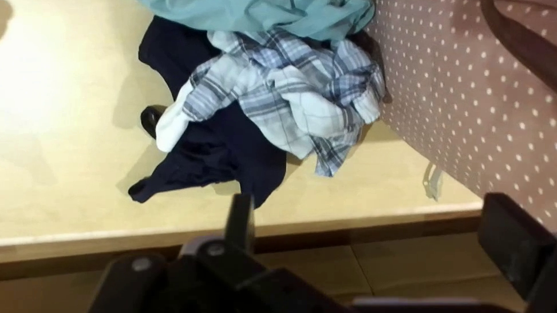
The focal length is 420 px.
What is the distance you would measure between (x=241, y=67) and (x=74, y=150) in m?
0.31

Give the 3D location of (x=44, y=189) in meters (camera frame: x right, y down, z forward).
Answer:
(-0.374, 0.053, 0.682)

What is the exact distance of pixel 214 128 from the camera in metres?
0.58

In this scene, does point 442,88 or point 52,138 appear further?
point 52,138

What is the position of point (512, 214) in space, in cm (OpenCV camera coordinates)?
(7.8, 1.9, 13.7)

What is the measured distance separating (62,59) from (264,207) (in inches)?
15.23

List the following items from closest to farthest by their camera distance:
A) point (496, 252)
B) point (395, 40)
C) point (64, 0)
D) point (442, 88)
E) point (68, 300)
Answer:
1. point (496, 252)
2. point (442, 88)
3. point (395, 40)
4. point (64, 0)
5. point (68, 300)

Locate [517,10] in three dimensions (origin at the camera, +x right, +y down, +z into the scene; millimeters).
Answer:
(182, -111, 318)

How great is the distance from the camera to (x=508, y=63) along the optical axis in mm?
322

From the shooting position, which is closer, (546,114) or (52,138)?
(546,114)

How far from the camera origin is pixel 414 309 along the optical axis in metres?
0.09

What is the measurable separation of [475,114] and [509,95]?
47 mm

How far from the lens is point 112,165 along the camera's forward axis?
2.230ft

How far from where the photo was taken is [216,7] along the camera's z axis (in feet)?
1.74

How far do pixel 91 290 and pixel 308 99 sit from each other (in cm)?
87.5

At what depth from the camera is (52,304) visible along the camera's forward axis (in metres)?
1.04

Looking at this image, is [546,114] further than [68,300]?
No

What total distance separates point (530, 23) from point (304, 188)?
18.94 inches

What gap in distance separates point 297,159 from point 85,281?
756 millimetres

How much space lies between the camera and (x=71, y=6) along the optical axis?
1.938ft

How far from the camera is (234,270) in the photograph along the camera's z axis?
0.352ft

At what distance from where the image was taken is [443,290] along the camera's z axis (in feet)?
3.35

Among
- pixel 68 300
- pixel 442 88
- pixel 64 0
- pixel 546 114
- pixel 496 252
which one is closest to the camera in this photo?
pixel 496 252
